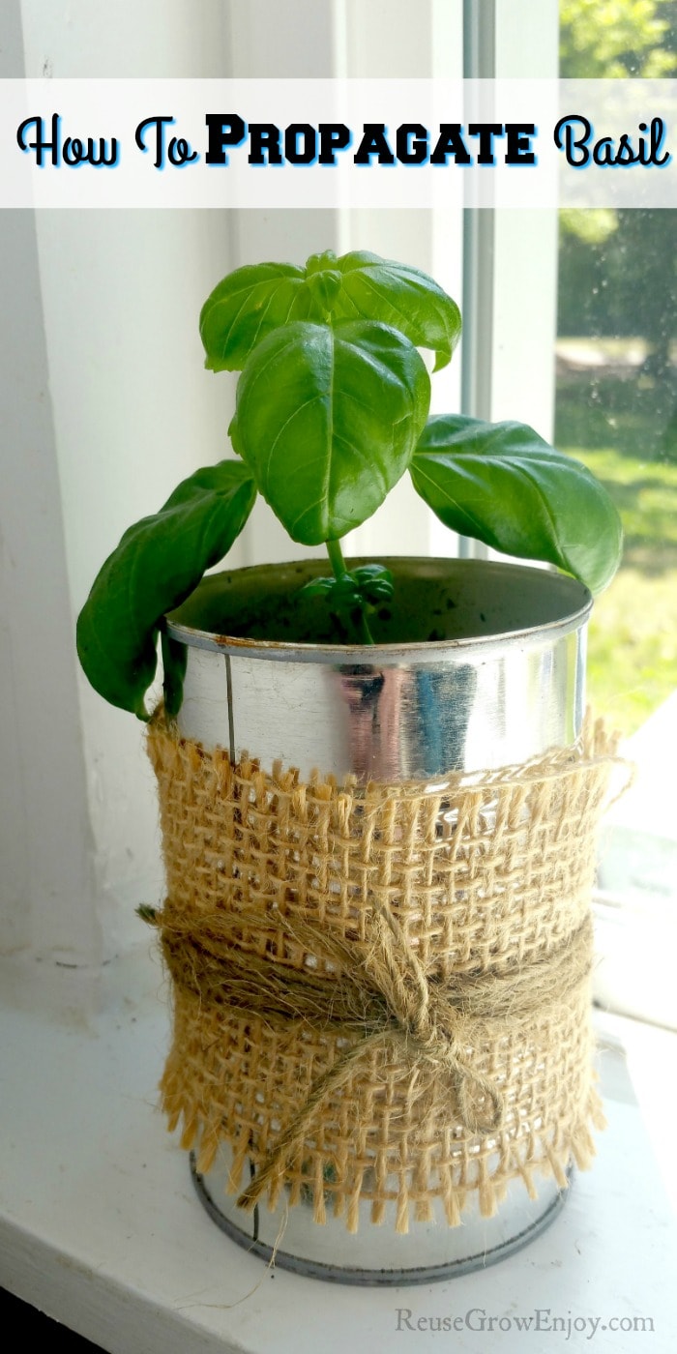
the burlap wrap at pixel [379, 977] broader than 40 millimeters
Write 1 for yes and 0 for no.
1
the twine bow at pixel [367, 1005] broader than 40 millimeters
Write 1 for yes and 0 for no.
1
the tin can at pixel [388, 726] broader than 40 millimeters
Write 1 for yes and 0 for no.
1
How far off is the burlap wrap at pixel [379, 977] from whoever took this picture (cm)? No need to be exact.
Close to 32 centimeters.
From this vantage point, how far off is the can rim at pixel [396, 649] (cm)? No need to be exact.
Roughly 31 centimeters from the viewpoint.
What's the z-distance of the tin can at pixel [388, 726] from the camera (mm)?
It's roughly 312 millimeters from the lens.
